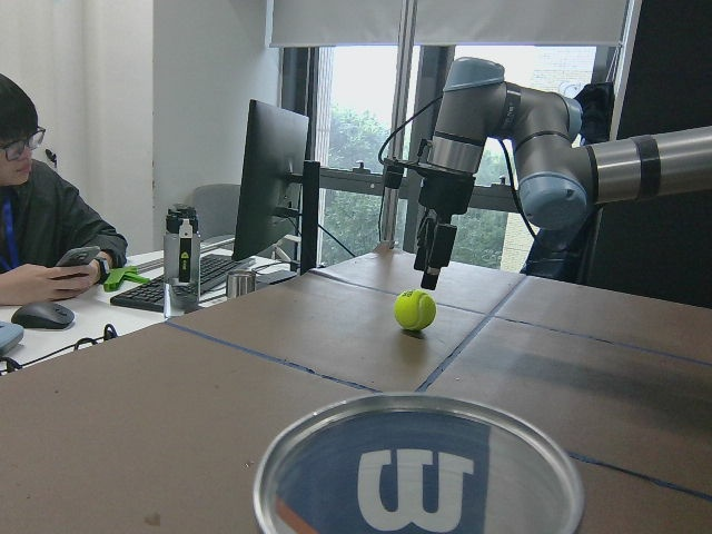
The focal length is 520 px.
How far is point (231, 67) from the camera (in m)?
2.576
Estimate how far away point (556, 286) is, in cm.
121.7
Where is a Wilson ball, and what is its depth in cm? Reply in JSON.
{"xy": [414, 308], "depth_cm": 79.8}
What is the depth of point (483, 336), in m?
0.833
